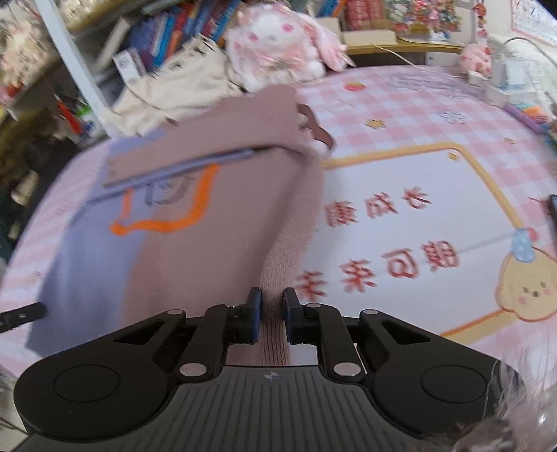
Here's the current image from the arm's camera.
Which is the more distant of pixel (210,181) and pixel (118,75)?
Answer: pixel (118,75)
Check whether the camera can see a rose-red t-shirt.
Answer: No.
Please tell me the depth of the pink checked tablecloth @ (418,103) as seen from the camera. Use cm.
Answer: 32.6
How far do you reckon pixel (121,216) is from pixel (399,378) (cm)?
Answer: 33.7
